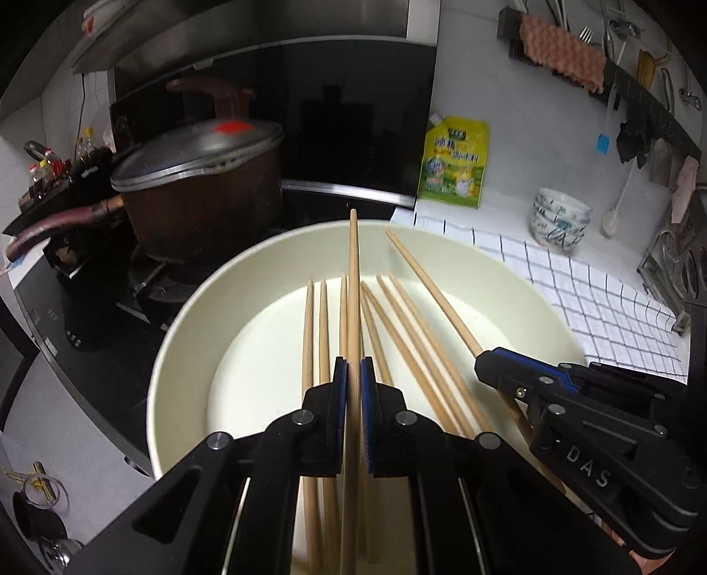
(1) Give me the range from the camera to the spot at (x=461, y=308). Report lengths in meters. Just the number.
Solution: 0.249
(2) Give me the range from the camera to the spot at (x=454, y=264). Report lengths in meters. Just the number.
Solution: 0.243
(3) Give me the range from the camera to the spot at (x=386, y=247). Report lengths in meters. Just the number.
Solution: 0.252
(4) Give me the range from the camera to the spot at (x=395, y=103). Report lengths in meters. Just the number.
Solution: 0.353
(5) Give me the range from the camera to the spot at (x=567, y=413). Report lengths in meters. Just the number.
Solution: 0.066
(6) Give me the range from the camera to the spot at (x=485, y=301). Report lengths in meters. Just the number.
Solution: 0.238
